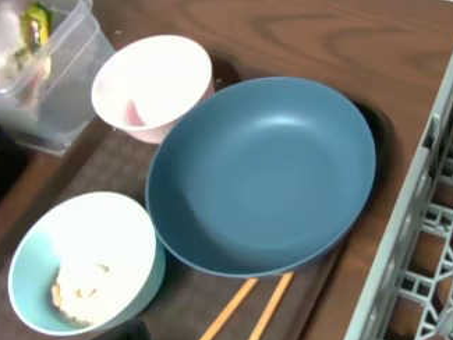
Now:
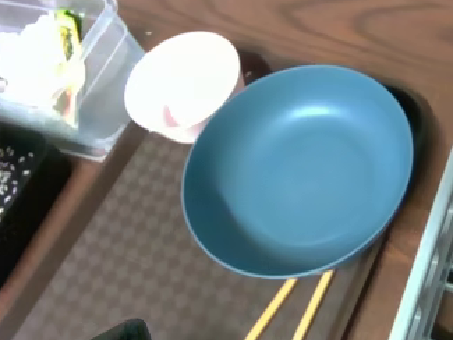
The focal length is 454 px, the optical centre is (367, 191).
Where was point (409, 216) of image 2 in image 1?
[368, 226]
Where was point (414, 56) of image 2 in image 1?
[380, 76]
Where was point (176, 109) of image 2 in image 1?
[143, 108]
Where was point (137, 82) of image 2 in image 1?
[107, 78]
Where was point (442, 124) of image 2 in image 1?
[402, 140]
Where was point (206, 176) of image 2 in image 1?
[172, 176]
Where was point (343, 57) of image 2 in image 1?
[312, 72]
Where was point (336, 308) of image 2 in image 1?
[294, 310]
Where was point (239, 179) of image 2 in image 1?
[203, 181]
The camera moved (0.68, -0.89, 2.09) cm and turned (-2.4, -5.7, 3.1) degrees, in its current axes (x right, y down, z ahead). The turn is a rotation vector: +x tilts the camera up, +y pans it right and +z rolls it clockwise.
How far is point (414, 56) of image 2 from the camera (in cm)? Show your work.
In image 1: (380, 76)
Lens distortion: small
Without the rotation = (380, 76) rotated by (2.4, 5.7, -3.1) degrees = (419, 53)
Disparity in x = 419 - 414 = 5 px, too small to triangulate
Depth by eye ≈ 47.3 cm
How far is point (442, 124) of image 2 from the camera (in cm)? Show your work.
In image 1: (402, 140)
Lens distortion: small
Without the rotation = (402, 140) rotated by (2.4, 5.7, -3.1) degrees = (445, 117)
Disparity in y = 117 - 124 = -7 px, too small to triangulate
Depth by eye ≈ 43.2 cm
